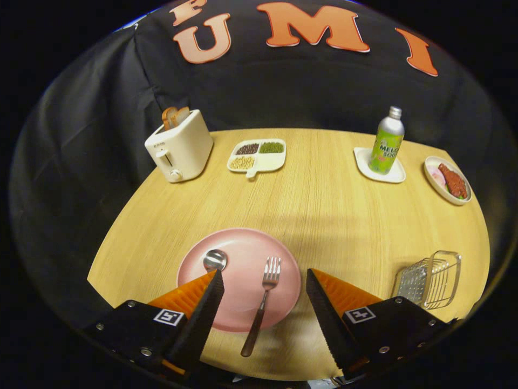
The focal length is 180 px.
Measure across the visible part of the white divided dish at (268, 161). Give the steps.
Real size ≈ 16.6 cm
Edge pixels: (228, 160), (285, 157)
Size in pixels = sqrt((285 - 228)^2 + (160 - 157)^2) = 57 px
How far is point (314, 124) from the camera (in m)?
0.62
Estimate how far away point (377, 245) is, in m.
0.27
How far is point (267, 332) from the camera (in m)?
0.21
